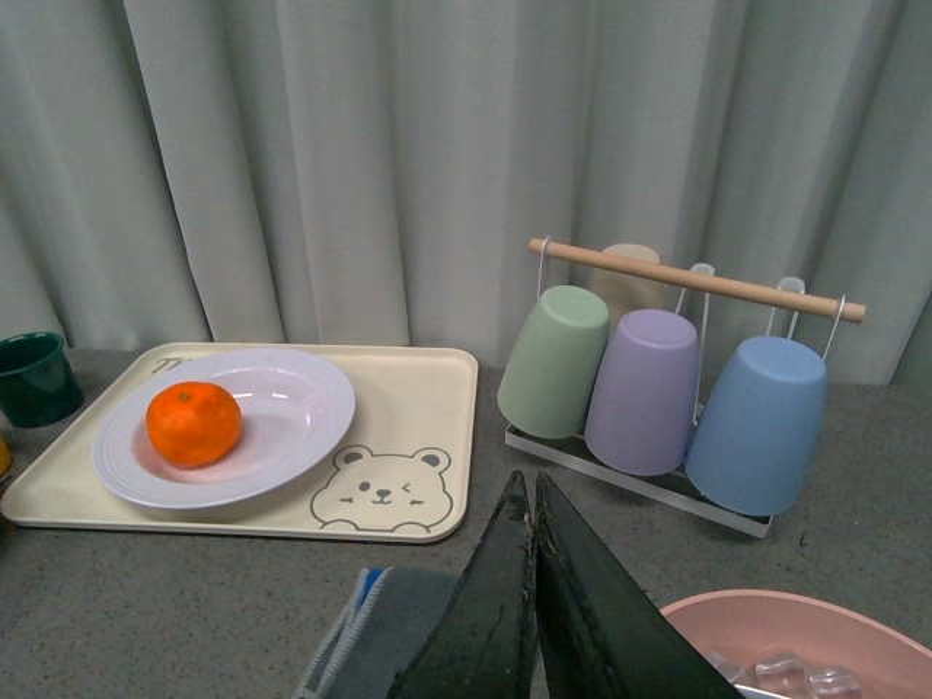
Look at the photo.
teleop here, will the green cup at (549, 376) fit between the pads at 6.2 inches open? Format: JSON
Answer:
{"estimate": true}
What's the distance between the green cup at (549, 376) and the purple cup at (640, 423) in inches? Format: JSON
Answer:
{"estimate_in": 2.9}
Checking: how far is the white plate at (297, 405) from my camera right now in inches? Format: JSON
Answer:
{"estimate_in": 22.7}
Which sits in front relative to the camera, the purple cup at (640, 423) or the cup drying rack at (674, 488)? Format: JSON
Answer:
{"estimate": "purple cup"}
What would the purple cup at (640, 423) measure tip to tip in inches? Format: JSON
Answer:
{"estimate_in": 4.8}
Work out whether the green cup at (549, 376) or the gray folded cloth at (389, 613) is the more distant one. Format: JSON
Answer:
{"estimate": "green cup"}
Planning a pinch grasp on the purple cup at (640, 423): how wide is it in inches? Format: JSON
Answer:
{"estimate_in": 2.7}
